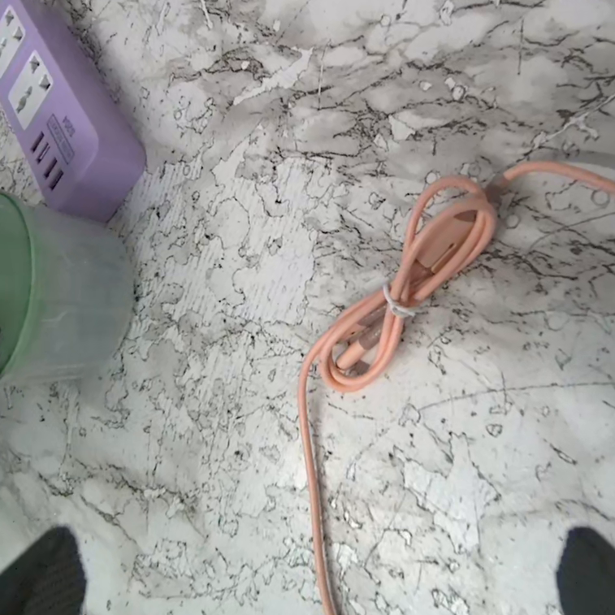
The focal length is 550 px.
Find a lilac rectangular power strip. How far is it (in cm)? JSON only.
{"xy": [80, 145], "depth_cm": 28.8}
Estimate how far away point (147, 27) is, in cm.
32.1
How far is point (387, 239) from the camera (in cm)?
22.2
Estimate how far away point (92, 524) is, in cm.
29.1
